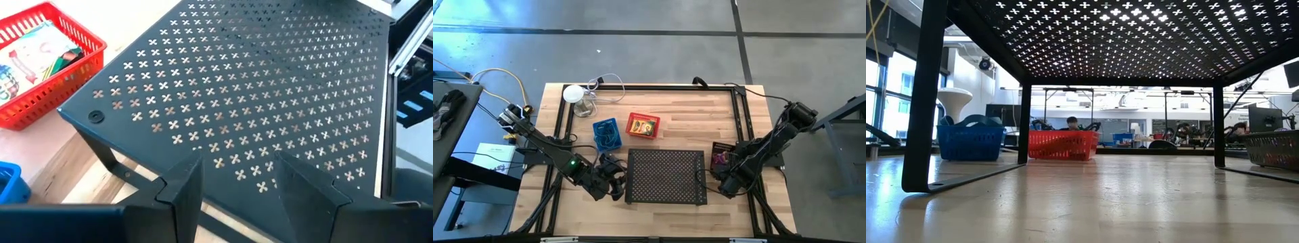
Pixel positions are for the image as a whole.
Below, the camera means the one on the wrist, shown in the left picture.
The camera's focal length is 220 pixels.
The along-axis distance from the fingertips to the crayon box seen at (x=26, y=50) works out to 6.9 inches.
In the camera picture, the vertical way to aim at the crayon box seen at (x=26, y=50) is up.
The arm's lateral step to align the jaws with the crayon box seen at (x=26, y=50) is 9.4 inches left.
